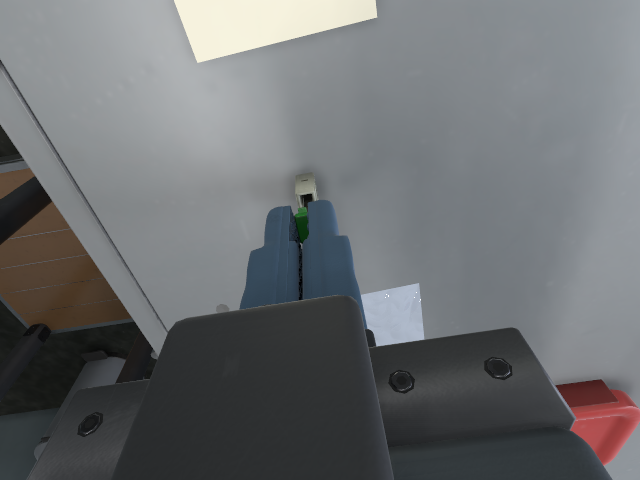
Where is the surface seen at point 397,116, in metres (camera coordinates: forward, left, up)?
(0.174, -0.038, 0.061)

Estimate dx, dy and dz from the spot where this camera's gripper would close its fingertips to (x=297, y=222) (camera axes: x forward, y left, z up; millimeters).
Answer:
(-5, 3, 3)

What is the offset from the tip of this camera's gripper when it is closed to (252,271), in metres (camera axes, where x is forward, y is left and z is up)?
(-0.042, 0.016, -0.015)

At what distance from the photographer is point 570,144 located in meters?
0.19

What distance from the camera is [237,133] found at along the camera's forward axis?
0.17 metres

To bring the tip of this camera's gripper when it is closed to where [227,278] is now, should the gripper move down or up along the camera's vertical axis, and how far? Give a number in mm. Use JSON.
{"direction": "down", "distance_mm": 30}

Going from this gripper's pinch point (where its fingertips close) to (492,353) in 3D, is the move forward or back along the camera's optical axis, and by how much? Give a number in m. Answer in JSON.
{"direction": "back", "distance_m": 0.091}

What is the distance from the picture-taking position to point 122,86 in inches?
6.31

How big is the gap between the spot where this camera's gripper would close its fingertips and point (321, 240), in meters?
0.04

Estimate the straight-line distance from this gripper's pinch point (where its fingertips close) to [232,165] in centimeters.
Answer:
5.8

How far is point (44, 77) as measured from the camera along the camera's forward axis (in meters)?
0.16

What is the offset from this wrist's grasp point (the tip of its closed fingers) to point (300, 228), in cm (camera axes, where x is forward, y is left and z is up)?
(-0.3, 0.2, 0.0)

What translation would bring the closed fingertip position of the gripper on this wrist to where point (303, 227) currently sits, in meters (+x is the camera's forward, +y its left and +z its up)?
(-0.003, 0.001, 0.001)

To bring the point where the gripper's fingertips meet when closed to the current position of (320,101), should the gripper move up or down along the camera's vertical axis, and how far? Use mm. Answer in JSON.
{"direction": "up", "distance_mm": 62}

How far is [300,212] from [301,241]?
1.3cm

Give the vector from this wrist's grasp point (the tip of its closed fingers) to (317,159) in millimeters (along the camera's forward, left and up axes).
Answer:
(26, -5, 38)

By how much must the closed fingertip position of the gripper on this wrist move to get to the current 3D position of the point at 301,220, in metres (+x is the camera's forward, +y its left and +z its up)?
(-0.005, 0.001, 0.004)

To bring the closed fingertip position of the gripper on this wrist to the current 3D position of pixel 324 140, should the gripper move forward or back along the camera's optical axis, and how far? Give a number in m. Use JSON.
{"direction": "forward", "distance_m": 0.021}
